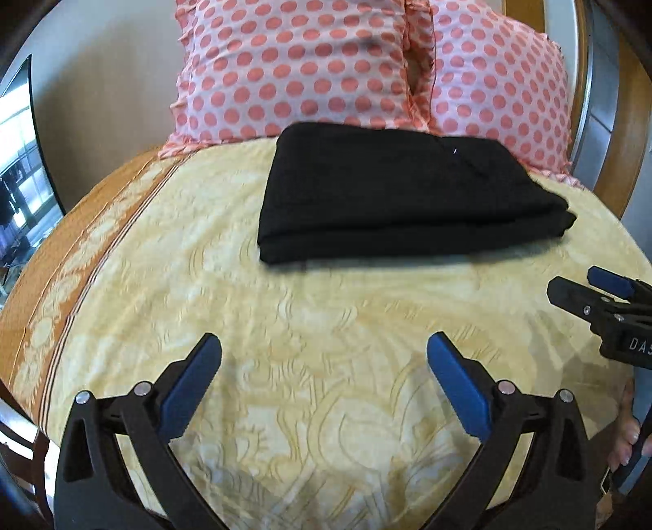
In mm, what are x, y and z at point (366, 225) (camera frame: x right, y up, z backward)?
(26, 26, -157)

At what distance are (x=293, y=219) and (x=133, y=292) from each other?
5.14 inches

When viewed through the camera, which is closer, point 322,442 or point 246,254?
point 322,442

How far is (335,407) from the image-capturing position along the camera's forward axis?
0.329 ft

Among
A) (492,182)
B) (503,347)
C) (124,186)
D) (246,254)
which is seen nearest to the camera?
(503,347)

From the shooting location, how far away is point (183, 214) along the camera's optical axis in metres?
0.214

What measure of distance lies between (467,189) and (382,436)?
0.708 feet

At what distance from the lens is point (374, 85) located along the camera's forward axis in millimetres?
328

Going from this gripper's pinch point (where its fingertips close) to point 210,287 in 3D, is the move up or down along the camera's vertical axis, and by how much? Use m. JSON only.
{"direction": "up", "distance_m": 0.021}

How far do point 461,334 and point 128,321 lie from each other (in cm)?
20.8

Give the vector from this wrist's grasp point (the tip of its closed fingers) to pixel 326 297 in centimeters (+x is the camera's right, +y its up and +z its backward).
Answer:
(0.1, 1.7, -1.4)

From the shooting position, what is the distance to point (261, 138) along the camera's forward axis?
375mm

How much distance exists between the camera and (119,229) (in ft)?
0.670

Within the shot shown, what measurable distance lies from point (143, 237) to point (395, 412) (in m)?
0.242

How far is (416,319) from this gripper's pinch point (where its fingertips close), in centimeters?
5.2

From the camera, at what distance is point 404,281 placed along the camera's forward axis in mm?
152

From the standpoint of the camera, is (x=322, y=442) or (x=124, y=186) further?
(x=124, y=186)

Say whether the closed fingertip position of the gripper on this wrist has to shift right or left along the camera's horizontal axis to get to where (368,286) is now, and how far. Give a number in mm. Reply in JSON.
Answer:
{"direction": "right", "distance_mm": 27}

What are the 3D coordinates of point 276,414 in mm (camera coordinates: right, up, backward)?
(-22, -67, -97)

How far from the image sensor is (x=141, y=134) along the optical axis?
17.53 inches

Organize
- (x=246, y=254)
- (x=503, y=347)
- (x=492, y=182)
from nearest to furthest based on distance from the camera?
1. (x=503, y=347)
2. (x=246, y=254)
3. (x=492, y=182)

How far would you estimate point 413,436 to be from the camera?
0.289ft

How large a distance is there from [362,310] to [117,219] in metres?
0.300

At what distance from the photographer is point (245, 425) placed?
9.2 cm

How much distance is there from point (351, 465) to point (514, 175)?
13.12 inches

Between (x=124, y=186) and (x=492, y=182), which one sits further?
(x=124, y=186)

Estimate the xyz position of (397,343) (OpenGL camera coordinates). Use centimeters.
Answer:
(3.8, -4.0, -12.3)
